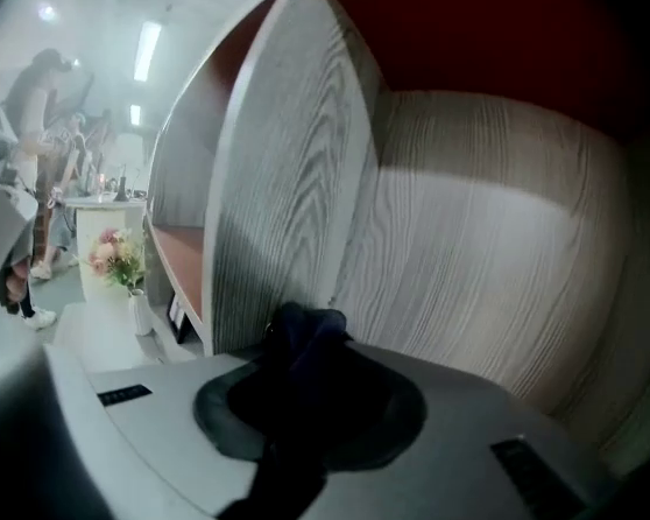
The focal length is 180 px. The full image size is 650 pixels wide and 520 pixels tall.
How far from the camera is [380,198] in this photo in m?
0.152

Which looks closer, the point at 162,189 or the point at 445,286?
the point at 445,286

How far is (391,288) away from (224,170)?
5.88 inches

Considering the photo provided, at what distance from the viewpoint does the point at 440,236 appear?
126mm

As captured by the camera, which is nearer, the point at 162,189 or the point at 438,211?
the point at 438,211

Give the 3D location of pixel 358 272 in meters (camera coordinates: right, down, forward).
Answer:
(0.032, 0.012, 0.169)

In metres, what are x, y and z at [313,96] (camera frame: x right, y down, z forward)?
(-0.005, -0.079, 0.066)

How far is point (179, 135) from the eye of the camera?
20.9cm

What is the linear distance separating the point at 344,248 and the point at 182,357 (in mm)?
516

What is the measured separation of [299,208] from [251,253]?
33mm

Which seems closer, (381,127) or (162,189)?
(381,127)

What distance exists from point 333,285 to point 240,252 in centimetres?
9.1

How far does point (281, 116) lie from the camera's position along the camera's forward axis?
58 mm

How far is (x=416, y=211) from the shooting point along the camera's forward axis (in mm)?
136

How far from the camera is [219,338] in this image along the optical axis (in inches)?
2.61

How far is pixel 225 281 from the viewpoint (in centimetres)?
6.2

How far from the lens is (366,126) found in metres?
0.111
